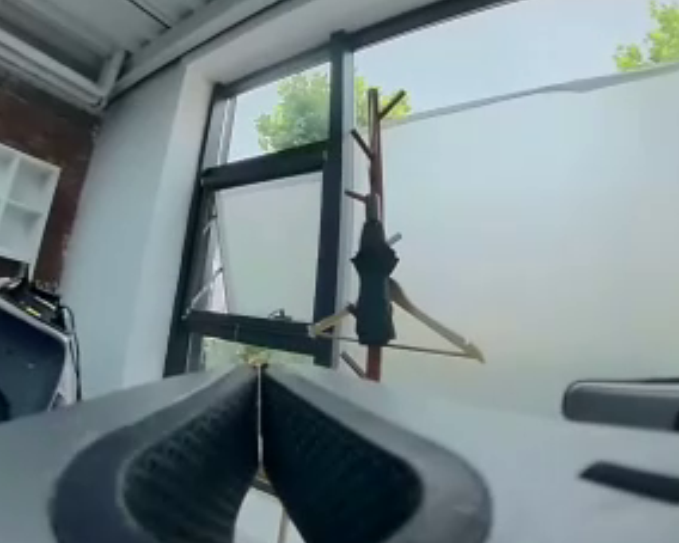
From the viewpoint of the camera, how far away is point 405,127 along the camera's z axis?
1.48 metres

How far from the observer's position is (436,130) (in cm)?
141.4

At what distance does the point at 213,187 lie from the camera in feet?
6.25

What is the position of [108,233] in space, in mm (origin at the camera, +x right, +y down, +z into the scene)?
(-1367, -178, 1871)

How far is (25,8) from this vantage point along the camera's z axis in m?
1.35

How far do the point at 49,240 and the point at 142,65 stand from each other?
4.662ft

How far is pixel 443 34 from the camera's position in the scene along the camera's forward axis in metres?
1.45

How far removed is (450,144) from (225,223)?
4.188 feet

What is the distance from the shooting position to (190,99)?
1.82 m

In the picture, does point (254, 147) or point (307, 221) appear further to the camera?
point (254, 147)

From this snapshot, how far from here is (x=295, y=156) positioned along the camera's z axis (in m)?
1.60

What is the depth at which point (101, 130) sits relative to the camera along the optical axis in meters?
2.23

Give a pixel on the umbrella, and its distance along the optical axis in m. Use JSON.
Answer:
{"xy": [374, 285], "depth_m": 0.733}

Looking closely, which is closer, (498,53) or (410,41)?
(498,53)

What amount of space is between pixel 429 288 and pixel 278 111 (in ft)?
4.26

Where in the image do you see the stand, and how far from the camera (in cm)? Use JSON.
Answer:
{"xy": [374, 147], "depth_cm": 82.3}

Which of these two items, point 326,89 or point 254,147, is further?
point 254,147

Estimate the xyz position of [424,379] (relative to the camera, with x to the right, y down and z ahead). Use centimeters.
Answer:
(31.1, 39.4, 136.7)

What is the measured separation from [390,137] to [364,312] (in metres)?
1.03
